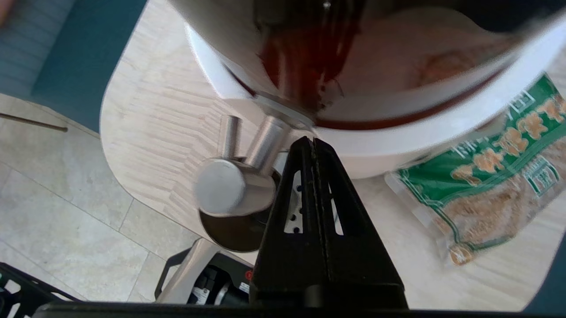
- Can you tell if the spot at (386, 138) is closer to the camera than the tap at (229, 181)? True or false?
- false
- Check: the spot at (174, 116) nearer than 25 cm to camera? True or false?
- false
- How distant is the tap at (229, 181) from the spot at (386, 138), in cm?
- 8.0 cm
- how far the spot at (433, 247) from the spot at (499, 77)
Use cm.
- 26.6 cm
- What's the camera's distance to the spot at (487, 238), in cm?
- 29.6 cm
